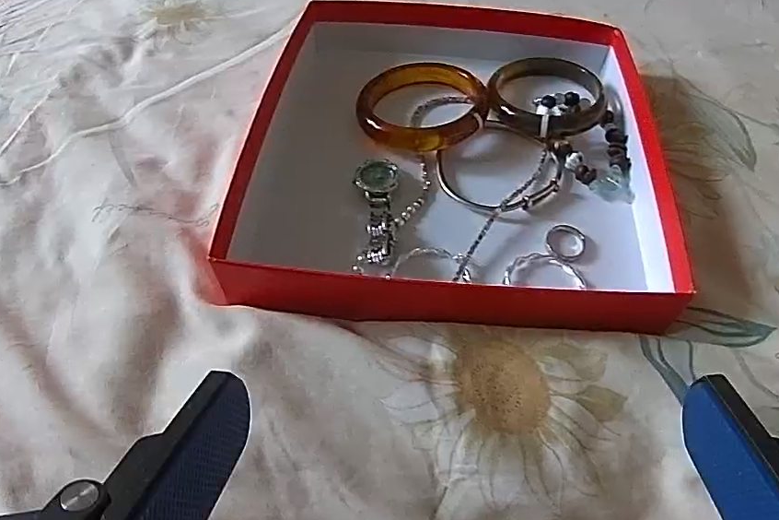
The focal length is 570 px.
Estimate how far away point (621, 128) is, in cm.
32.8
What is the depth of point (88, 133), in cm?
31.5
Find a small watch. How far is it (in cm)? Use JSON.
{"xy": [377, 177], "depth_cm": 29.1}
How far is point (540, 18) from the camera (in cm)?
34.9
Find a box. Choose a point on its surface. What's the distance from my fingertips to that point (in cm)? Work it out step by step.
Where the fingertips would meet: at (469, 379), depth ≈ 12.9 cm
Box: at (291, 227), depth ≈ 26.9 cm
Ahead = object depth - fingertip depth = 26.9 - 12.9 = 14.0 cm
Right of the fingertips ≈ -8.6 cm
Down from the fingertips ≈ -3.4 cm
Total distance = √(ahead² + right² + down²) = √(14.0² + (-8.6)² + (-3.4)²) = 16.8 cm
